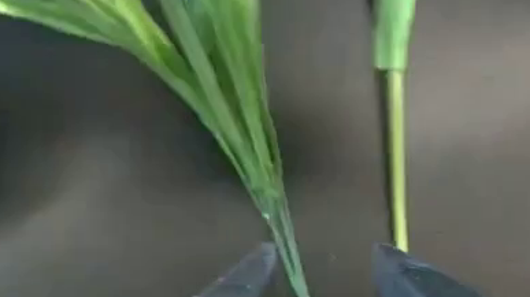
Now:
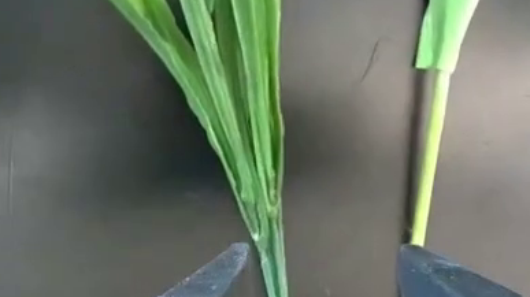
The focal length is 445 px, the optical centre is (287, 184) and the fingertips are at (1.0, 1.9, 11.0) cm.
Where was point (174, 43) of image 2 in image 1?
[186, 79]
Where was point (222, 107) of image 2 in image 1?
[225, 121]
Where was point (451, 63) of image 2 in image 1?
[401, 62]
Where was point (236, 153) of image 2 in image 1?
[241, 155]
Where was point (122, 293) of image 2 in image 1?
[176, 273]
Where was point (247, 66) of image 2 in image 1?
[238, 88]
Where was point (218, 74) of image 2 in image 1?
[218, 97]
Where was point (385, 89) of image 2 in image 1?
[355, 91]
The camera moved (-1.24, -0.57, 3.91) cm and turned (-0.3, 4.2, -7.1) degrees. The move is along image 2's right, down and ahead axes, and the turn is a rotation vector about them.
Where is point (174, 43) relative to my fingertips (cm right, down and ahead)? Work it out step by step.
Match in image 1: (186, 79)
Lens distortion: small
With the camera's turn undone = (186, 79) rotated by (0.3, -4.2, 7.1) degrees = (165, 61)
Parallax in y = 61 - 43 = 18 px
Pixels from centre = 61 - 184 = -123 px
Depth = (focal length × move down - pixels from centre × move ahead) / parallax = (445 × (-0.57) - (-123) × 3.91) / 18 = (-253.65 - (-480.93)) / 18 = 227.28 / 18 = 12.6 cm
Right of the camera = (x - centre x) × depth / focal length = (174 - 287) × 12.6 / 445 = -3.2 cm
Down from the camera = (y - centre y) × depth / focal length = (43 - 184) × 12.6 / 445 = -4.0 cm
Offset = (right, down, depth) - fingertips = (-3.2, -4.0, 12.6) - (1.0, 1.9, 11.0) = (-4.2, -5.9, 1.6) cm
Is that point where the fingertips would close? no
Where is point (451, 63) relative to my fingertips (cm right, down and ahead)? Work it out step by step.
Match in image 1: (401, 62)
Lens distortion: small
With the camera's turn undone = (401, 62) rotated by (0.3, -4.2, 7.1) degrees = (381, 74)
Parallax in x = 381 - 451 = -70 px
Pixels from centre = 381 - 287 = 94 px
Depth = (focal length × move right - pixels from centre × move ahead) / parallax = (445 × (-1.24) - 94 × 3.91) / (-70) = (-551.8 - 367.54) / (-70) = -919.34 / (-70) = 13.1 cm
Right of the camera = (x - centre x) × depth / focal length = (451 - 287) × 13.1 / 445 = 4.8 cm
Down from the camera = (y - centre y) × depth / focal length = (63 - 184) × 13.1 / 445 = -3.6 cm
Offset = (right, down, depth) - fingertips = (4.8, -3.6, 13.1) - (1.0, 1.9, 11.0) = (3.8, -5.5, 2.1) cm
Is that point where the fingertips would close? no
